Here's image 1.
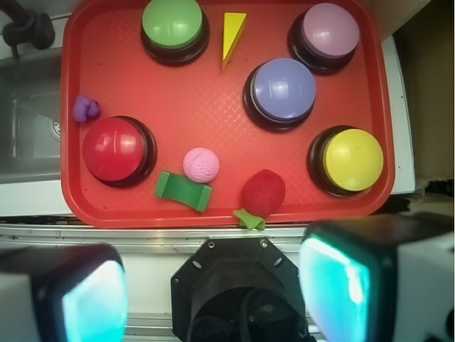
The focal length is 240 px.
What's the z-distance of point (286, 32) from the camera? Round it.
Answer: 30 cm.
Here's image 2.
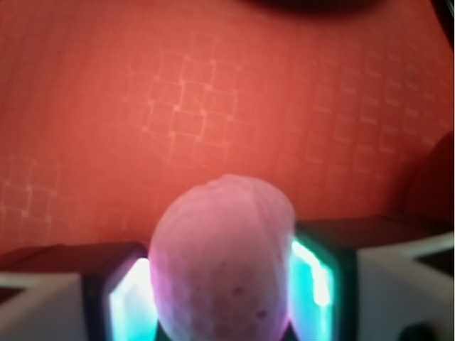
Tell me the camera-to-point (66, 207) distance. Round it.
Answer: 7 cm.
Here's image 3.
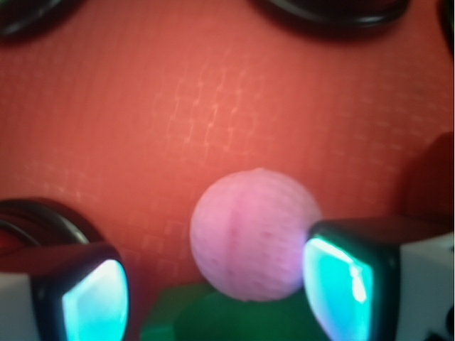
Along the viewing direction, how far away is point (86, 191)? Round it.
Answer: 10 cm.
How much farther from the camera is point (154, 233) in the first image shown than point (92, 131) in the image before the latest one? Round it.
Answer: 21 cm.
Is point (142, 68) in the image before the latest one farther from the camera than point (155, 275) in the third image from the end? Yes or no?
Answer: No.
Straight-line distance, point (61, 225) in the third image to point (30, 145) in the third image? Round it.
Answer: 4 cm.
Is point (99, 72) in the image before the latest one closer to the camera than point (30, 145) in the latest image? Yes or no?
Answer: Yes.
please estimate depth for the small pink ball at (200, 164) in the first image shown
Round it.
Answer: 26 cm.
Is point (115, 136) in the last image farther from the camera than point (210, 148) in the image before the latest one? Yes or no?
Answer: Yes.
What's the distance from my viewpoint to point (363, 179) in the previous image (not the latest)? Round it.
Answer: 7 cm.
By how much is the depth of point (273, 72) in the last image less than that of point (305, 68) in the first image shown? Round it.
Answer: 16 cm.
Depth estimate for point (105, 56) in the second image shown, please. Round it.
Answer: 7 cm.
